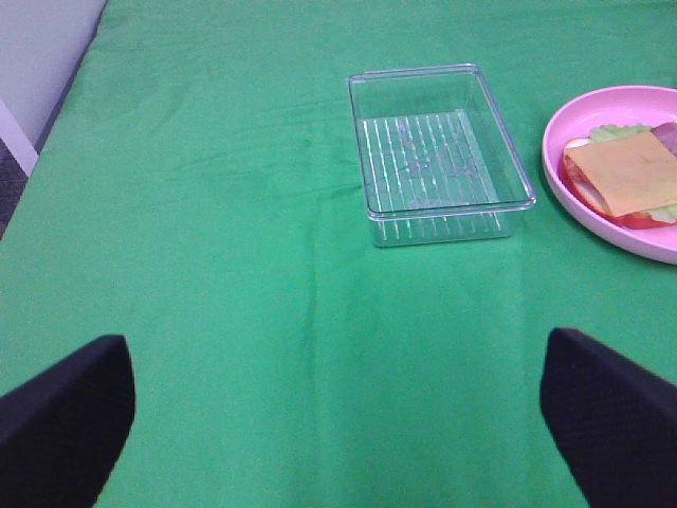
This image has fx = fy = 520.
distance from fingertips to the cheese? Reply in plain English.
=> From the end effector fingertips to the cheese it is 42.2 cm.
